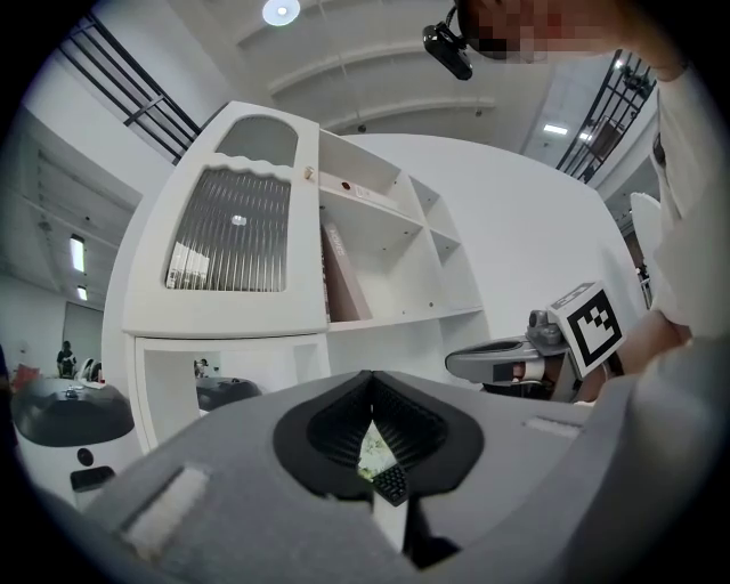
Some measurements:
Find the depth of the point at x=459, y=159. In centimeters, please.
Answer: about 111.4cm
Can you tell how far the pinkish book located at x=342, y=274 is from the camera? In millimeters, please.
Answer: about 406mm
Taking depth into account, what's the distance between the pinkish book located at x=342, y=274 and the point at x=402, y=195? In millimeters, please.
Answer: about 494mm
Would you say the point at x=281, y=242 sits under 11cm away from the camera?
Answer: nope
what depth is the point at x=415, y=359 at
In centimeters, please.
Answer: about 85.5cm
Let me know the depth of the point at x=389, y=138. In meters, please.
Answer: about 1.449m
